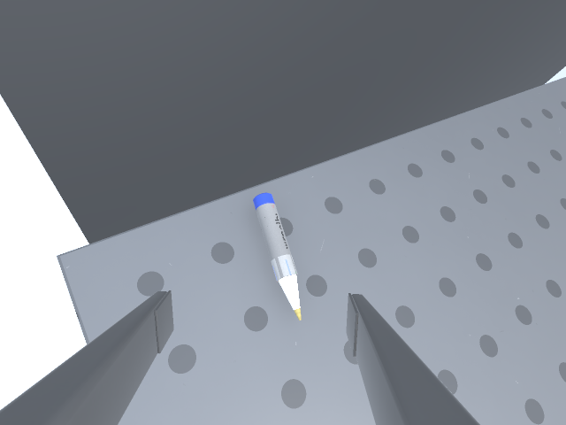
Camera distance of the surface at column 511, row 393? Around 25.5 cm.
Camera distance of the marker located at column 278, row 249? Around 24.2 cm.
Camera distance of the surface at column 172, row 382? Around 20.2 cm.
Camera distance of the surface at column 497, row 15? Around 69.1 cm.
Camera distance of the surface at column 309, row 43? Around 48.3 cm.
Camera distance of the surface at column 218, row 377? Around 20.9 cm.
